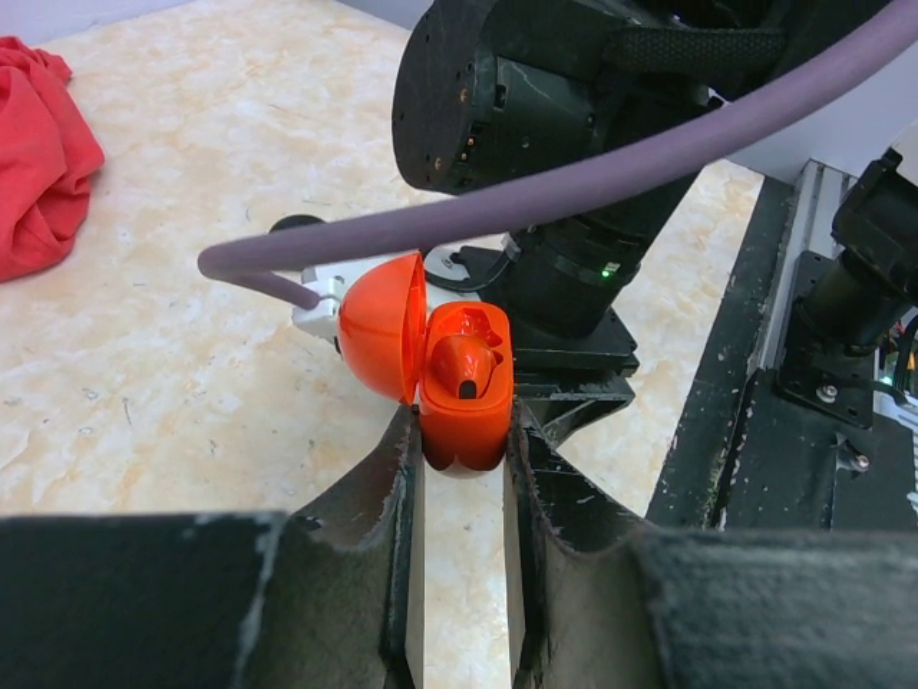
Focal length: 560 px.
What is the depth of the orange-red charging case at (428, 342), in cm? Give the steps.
Physical size ~ 4.7 cm
Edges: (369, 271), (505, 434)
Size in the image = sqrt((505 - 369)**2 + (434 - 271)**2) = 212 px
Depth = focal length * physical size / size in the image = 560 * 4.7 / 212 = 12.4 cm
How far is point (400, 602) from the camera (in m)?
0.074
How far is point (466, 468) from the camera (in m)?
0.121
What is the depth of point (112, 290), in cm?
37.2
